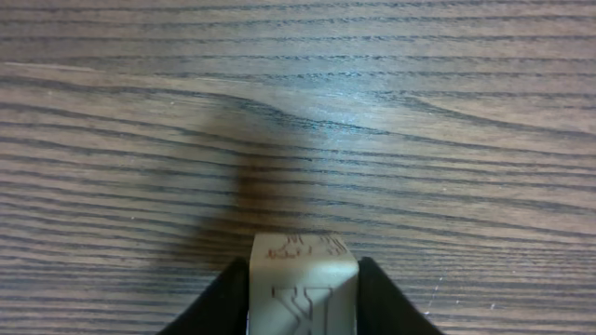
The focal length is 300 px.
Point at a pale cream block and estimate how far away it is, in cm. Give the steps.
Location: (303, 264)
Edges: (249, 284), (355, 286)
Apparent size = sqrt((355 - 249)^2 + (286 - 284)^2) = 106 px
Physical size: about 2.9 cm
Depth = focal length * physical size / apparent size = 300 * 2.9 / 106 = 8.2 cm
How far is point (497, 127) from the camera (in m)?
0.121
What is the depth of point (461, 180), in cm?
12.1
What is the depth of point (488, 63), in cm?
12.0
